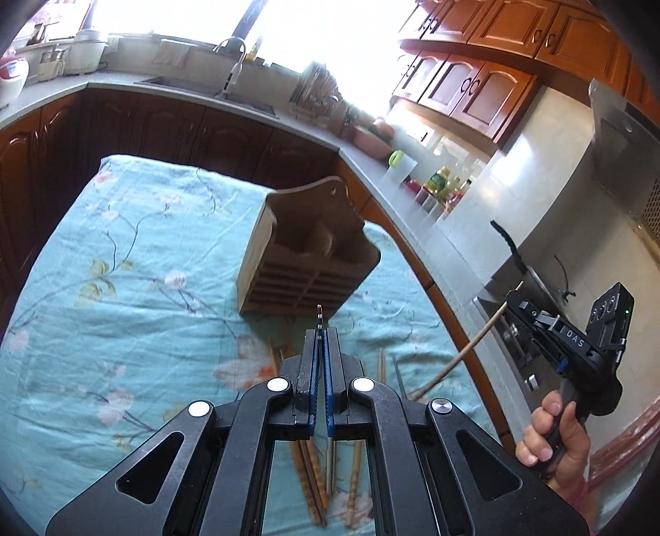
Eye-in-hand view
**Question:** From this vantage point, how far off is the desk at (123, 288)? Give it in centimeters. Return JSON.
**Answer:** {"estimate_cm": 24.0}

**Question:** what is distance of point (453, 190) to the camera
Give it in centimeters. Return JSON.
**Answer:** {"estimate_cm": 114.0}

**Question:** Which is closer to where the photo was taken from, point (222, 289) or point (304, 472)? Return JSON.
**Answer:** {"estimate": "point (304, 472)"}

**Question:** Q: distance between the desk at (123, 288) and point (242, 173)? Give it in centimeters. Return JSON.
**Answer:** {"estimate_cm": 110.2}

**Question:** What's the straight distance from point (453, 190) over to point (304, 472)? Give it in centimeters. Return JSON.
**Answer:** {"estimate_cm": 133.7}

